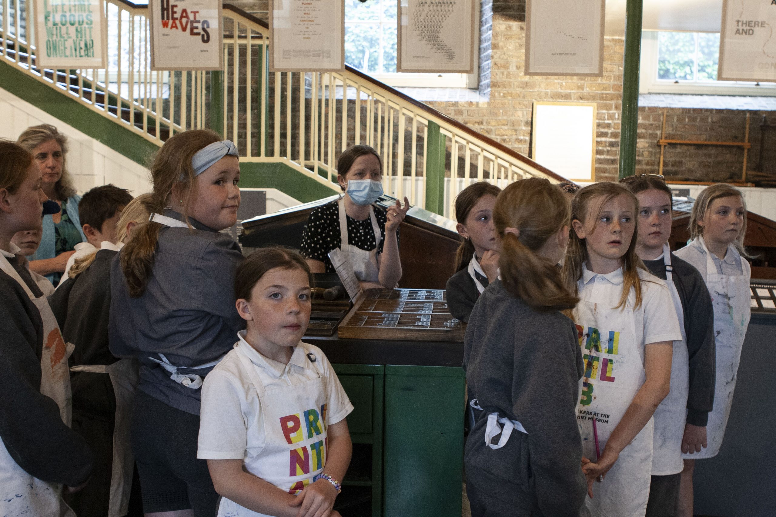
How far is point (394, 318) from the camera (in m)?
1.988
